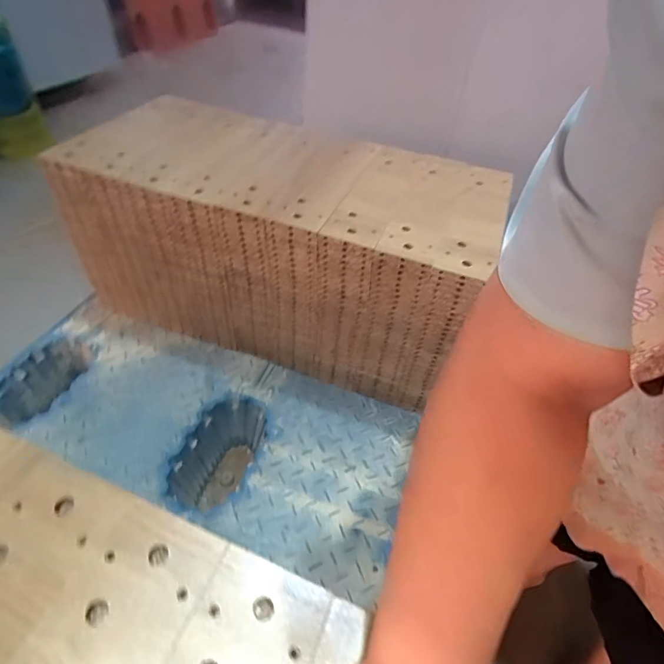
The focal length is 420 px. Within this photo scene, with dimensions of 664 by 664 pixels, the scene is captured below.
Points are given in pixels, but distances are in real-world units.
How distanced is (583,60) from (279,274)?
4.785 feet

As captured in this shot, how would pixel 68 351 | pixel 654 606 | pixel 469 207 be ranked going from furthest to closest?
pixel 68 351 → pixel 469 207 → pixel 654 606

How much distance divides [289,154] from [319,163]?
2.79 inches

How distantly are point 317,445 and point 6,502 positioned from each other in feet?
1.689

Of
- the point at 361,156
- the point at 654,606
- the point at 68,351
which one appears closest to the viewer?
the point at 654,606

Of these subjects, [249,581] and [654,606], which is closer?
[249,581]

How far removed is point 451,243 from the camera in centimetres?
64.8

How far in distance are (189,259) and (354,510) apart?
53.0cm

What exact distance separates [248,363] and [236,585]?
60.8cm

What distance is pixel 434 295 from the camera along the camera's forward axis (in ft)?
2.107

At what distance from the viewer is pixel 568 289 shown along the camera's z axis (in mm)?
192

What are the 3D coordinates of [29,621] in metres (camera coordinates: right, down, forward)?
(-0.208, 0.199, 0.290)

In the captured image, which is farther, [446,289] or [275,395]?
[275,395]

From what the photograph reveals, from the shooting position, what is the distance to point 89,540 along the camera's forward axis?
0.327m

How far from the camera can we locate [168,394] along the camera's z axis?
0.846 metres

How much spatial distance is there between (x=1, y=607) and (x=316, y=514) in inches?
18.72

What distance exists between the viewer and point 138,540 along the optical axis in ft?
1.084

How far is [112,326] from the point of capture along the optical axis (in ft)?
3.047

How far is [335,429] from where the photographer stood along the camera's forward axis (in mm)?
819

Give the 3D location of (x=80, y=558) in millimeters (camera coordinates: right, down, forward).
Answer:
(-190, 171, 318)

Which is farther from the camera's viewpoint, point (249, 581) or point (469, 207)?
point (469, 207)

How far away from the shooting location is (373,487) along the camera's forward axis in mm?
747

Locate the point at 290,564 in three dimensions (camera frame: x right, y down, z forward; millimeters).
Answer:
(-65, 362, 655)
